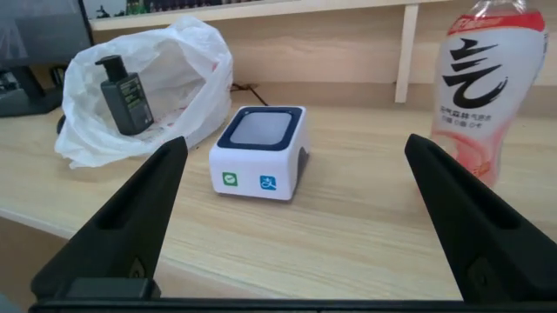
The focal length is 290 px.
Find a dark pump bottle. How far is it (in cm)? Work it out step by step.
Location: (124, 96)
Edge pixels: (109, 56), (139, 132)
Size in the image = √((139 − 109)² + (132 − 56)²) = 82 px
Actual size ≈ 14.0 cm
Distance = focal length × actual size / size in the image = 290 × 14.0 / 82 = 49.5 cm
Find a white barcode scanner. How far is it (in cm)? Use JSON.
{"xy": [258, 163], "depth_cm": 31.0}
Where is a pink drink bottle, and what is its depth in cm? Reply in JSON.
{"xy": [475, 83], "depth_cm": 20.7}
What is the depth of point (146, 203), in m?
0.087
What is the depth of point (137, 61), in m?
0.597
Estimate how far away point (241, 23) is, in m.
0.659
